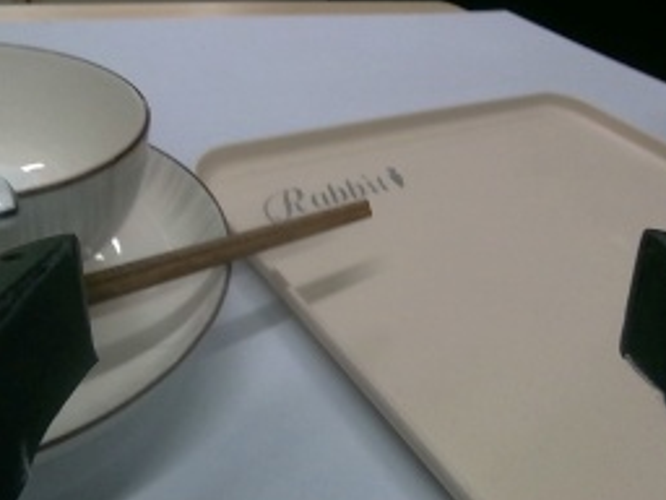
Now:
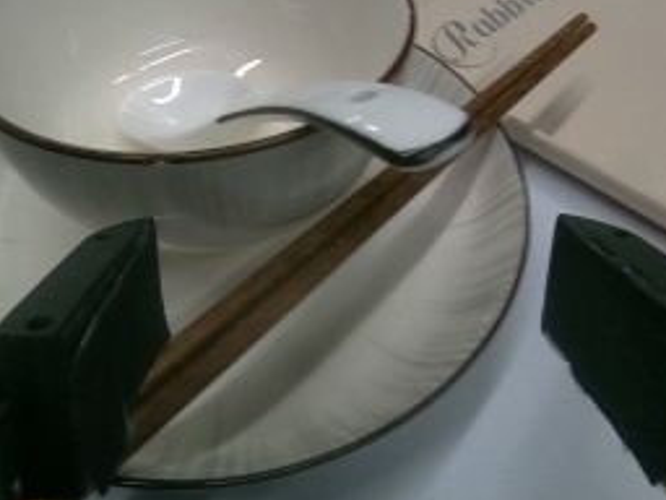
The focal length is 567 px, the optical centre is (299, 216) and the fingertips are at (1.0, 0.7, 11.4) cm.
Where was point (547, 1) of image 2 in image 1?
[390, 192]
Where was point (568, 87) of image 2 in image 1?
[358, 265]
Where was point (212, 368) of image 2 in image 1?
out of view
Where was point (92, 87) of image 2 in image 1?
out of view
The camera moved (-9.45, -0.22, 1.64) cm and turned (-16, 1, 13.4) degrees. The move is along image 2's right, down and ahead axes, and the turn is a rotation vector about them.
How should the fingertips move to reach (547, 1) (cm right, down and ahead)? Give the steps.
Match in image 1: (390, 192)
Lens distortion: small
With the camera's turn undone = (390, 192) rotated by (16, -1, -13.4) degrees = (357, 8)
Parallax in x = 357 − 547 = -190 px
Pixels from centre = 357 − 299 = 58 px
Depth = (focal length × move right − pixels from centre × move ahead) / parallax = (567 × (-9.45) − 58 × 1.64) / (-190) = (-5358.15 − 95.12) / (-190) = -5453.27 / (-190) = 28.7 cm
Right of the camera ≈ 12.7 cm
Down from the camera ≈ -11.0 cm
From the fingertips = (right, down, depth) − fingertips = (12.7, -11.0, 28.7) − (1.0, 0.7, 11.4) = (11.7, -11.7, 17.3) cm
Is that point where the fingertips would close? no
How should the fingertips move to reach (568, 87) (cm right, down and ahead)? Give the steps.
Match in image 1: (358, 265)
Lens distortion: small
With the camera's turn undone = (358, 265) rotated by (16, -1, -13.4) degrees = (340, 92)
Parallax in x = 340 − 568 = -228 px
Pixels from centre = 340 − 299 = 41 px
Depth = (focal length × move right − pixels from centre × move ahead) / parallax = (567 × (-9.45) − 41 × 1.64) / (-228) = (-5358.15 − 67.24) / (-228) = -5425.39 / (-228) = 23.8 cm
Right of the camera = (x − centre x) × depth / focal length = (568 − 299) × 23.8 / 567 = 11.3 cm
Down from the camera = (y − centre y) × depth / focal length = (87 − 216) × 23.8 / 567 = -5.4 cm
From the fingertips = (right, down, depth) − fingertips = (11.3, -5.4, 23.8) − (1.0, 0.7, 11.4) = (10.3, -6.1, 12.4) cm
Is that point where the fingertips would close? no
